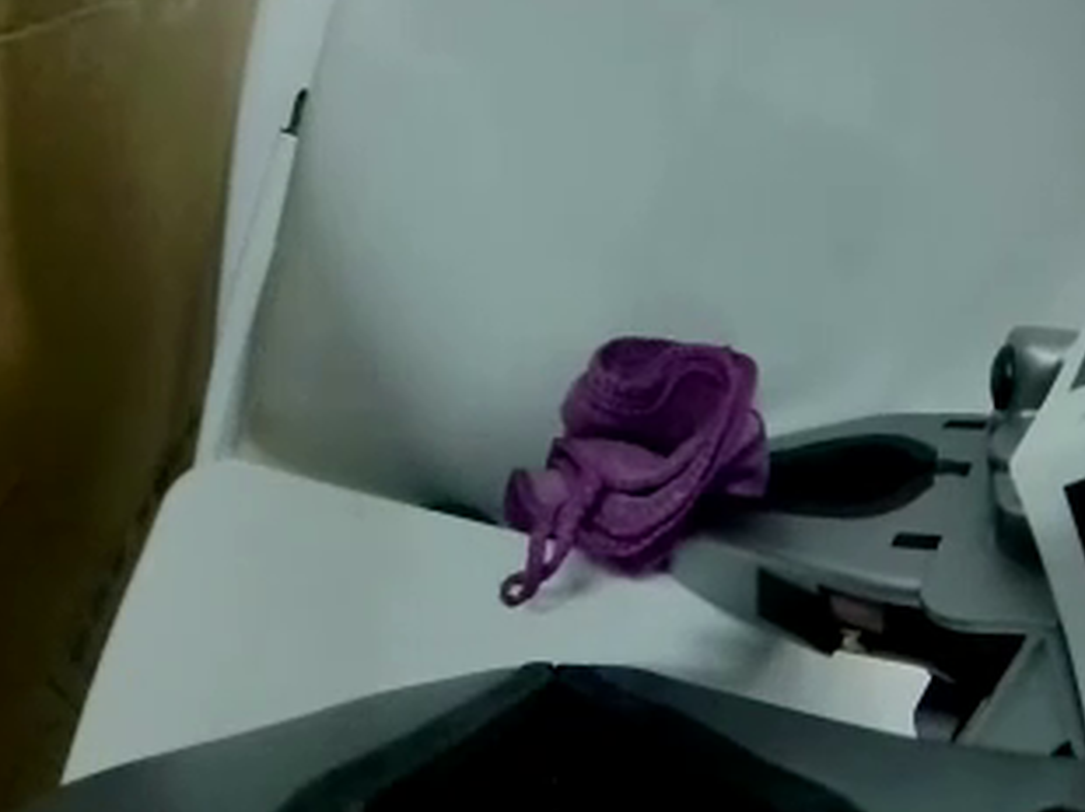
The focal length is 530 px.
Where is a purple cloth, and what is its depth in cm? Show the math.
Location: (659, 425)
Opposite edges: (597, 356), (650, 570)
Apparent size = sqrt((650 - 597)**2 + (570 - 356)**2) = 220 px
Physical size ~ 7.0 cm
Depth = focal length * physical size / apparent size = 530 * 7.0 / 220 = 16.9 cm
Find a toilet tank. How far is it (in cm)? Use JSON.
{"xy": [768, 8], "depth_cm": 10.6}
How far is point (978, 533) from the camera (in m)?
0.10
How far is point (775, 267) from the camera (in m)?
0.15
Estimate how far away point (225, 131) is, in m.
0.28
